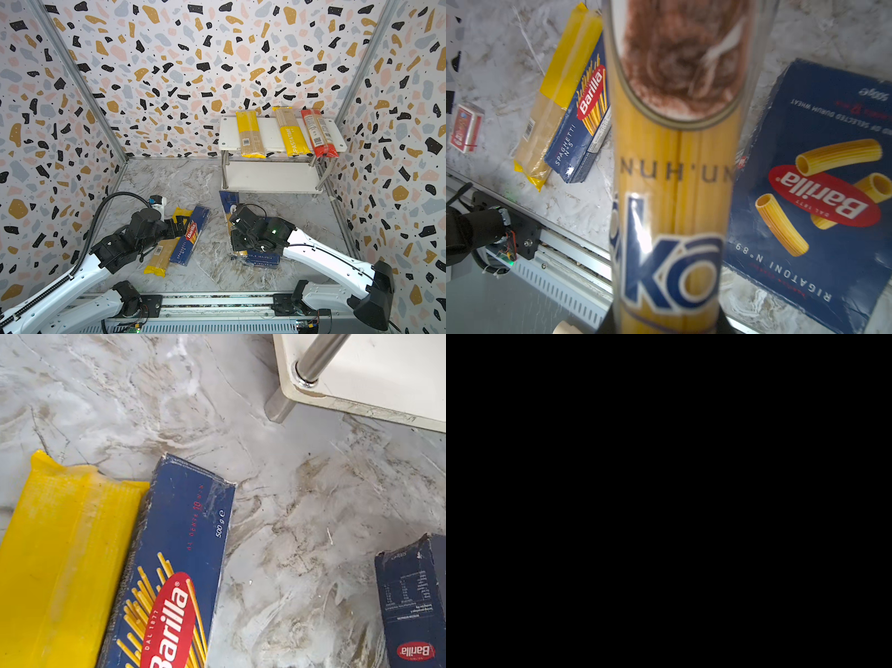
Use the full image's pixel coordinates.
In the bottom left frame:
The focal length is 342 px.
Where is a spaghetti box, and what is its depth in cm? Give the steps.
Pixel: (166, 637)
Endpoints: (107, 628), (206, 657)
Apparent span = sqrt((206 - 107)^2 + (657 - 628)^2) = 103 px
Physical span ≈ 7.1 cm
Distance from the camera = focal length * physical span / apparent span = 342 * 7.1 / 103 = 23.6 cm
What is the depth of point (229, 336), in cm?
40.9
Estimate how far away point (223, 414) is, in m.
0.366
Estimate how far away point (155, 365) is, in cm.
35.4
